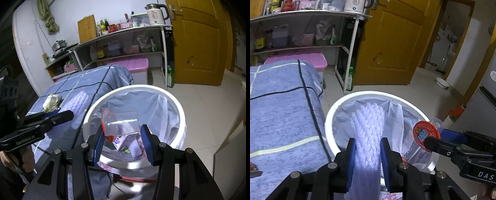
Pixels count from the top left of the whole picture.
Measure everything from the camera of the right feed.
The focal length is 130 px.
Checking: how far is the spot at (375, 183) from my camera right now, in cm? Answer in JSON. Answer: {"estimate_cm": 9.4}
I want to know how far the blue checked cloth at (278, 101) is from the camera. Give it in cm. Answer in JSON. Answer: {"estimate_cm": 20.4}
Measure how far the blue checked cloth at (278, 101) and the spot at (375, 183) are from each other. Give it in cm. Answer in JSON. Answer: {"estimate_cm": 23.9}
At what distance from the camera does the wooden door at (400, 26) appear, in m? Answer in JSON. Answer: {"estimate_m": 1.016}
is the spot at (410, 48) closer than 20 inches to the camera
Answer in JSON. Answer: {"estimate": false}
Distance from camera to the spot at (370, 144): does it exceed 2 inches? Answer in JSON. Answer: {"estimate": true}
